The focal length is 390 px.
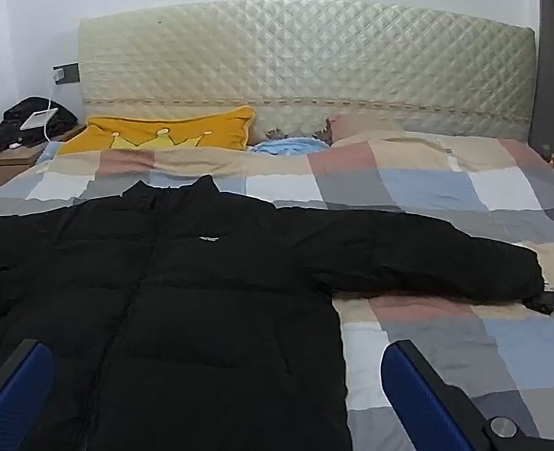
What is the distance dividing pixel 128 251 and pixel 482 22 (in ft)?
4.44

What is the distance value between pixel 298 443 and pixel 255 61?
1240 mm

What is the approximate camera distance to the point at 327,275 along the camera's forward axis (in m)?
0.61

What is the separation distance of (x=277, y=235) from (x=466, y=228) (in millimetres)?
456

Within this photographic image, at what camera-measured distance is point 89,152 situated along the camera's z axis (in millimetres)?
1135

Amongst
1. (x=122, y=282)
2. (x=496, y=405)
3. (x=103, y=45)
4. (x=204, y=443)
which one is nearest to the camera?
(x=204, y=443)

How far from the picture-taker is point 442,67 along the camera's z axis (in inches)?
47.55

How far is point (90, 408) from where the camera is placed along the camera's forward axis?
13.63 inches

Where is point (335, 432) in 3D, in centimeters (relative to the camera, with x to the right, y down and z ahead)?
(6.6, 20.8, 35.4)

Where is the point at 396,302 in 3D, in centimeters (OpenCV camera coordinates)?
(19.8, 12.3, 60.6)

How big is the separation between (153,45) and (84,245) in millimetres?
960

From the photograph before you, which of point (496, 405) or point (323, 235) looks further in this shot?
point (323, 235)

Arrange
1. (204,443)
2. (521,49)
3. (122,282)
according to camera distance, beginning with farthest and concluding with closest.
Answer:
1. (521,49)
2. (122,282)
3. (204,443)

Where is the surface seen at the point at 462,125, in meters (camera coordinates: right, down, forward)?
(0.693, -0.359, 1.283)

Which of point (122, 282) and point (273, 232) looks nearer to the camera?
point (122, 282)

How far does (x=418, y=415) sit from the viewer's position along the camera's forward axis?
92 millimetres

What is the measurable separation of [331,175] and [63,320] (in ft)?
2.53

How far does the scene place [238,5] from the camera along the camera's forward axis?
1214 mm

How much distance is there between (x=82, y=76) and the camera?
1362 millimetres

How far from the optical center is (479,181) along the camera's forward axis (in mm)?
991

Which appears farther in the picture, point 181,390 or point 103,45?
point 103,45

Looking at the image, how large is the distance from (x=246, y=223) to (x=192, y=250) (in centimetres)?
13.2

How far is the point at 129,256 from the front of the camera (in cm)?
63.9
